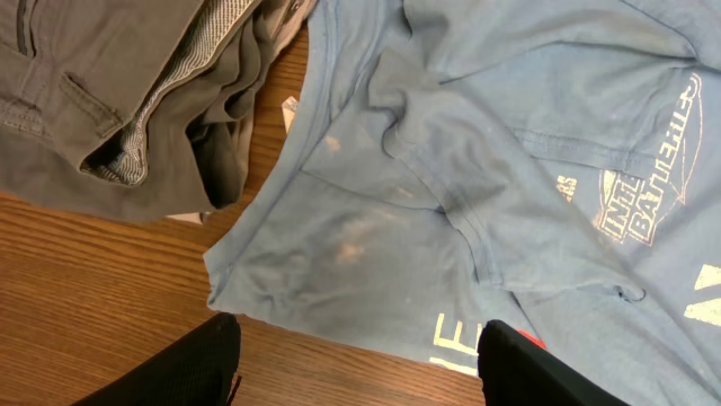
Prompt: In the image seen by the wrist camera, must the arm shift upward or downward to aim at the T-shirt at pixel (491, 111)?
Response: Up, toward the T-shirt at pixel (491, 111).

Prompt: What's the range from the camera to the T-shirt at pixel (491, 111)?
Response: About 9.5 inches.

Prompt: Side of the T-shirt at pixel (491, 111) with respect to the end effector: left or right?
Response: Right, judging by the image.

